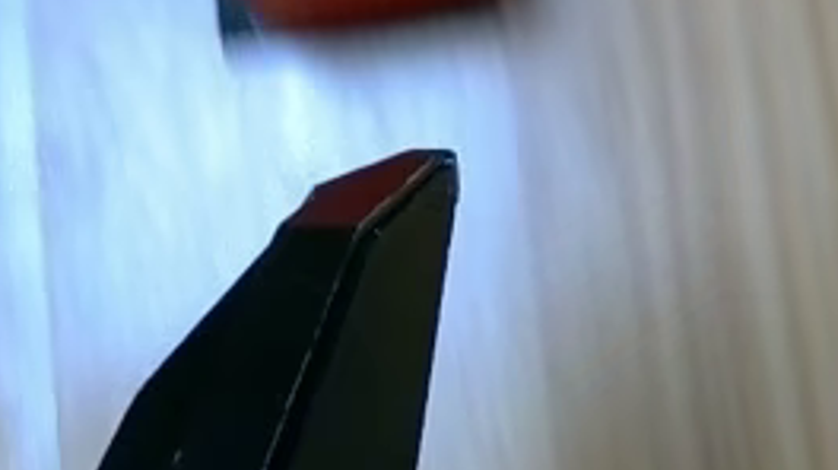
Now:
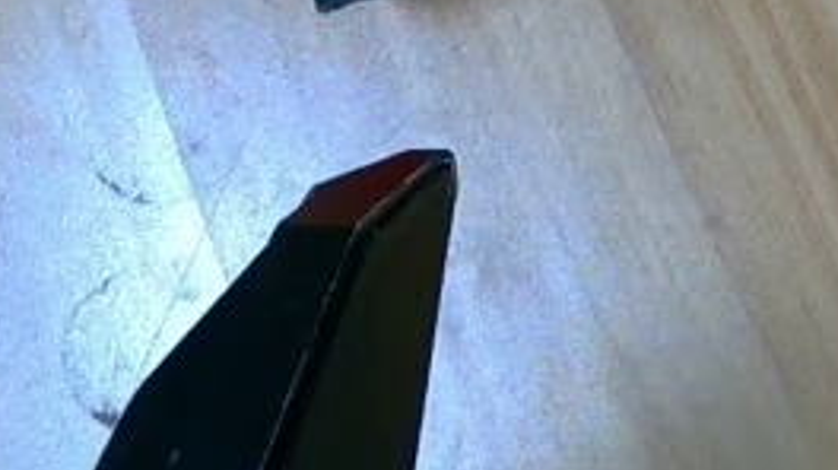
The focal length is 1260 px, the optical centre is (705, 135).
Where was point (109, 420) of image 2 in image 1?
out of view
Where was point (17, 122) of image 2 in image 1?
out of view
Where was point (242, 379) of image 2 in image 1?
on the gripper
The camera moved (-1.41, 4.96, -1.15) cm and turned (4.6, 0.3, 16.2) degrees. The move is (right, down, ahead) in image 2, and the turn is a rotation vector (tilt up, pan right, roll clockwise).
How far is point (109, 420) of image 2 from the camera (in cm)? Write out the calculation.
Match in image 1: out of view, so can't triangulate
Estimated depth ≈ 20.8 cm
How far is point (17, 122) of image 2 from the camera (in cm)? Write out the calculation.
Match in image 1: out of view, so can't triangulate
Estimated depth ≈ 22.2 cm
